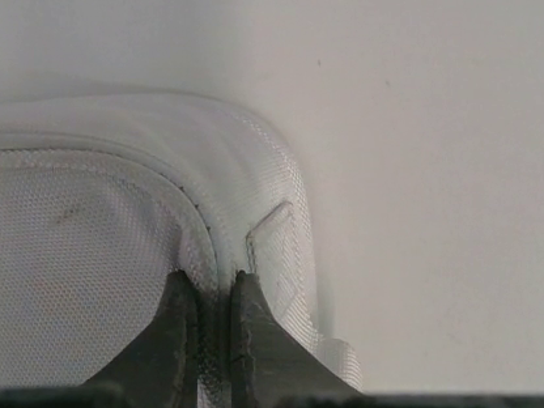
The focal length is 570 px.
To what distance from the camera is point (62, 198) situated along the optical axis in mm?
141

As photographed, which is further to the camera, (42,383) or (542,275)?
(542,275)

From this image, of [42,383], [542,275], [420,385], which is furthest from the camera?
[420,385]

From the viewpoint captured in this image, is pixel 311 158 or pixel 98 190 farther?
pixel 311 158

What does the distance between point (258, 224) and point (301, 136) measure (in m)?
0.06

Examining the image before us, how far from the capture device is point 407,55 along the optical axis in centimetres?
18.9

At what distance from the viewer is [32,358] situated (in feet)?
0.55

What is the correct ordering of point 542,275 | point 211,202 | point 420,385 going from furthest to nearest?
point 420,385
point 542,275
point 211,202

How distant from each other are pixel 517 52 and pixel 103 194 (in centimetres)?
13.1

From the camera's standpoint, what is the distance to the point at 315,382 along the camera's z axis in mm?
80

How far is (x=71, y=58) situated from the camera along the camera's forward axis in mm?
228

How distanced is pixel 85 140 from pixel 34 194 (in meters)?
0.02

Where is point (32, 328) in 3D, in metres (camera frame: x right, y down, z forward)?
(-0.072, 0.037, 0.163)

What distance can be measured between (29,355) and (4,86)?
5.19 inches

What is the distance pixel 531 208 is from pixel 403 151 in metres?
0.04

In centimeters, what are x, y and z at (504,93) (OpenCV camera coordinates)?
(7.2, -3.5, 18.4)

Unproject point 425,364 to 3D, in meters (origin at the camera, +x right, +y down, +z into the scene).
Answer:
(0.059, 0.062, 0.221)

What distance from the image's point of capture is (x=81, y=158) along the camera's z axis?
13.5 centimetres

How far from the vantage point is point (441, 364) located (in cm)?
21.9

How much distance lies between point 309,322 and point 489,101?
0.10 meters

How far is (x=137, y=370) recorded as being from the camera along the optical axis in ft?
0.27

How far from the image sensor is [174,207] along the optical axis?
0.426ft
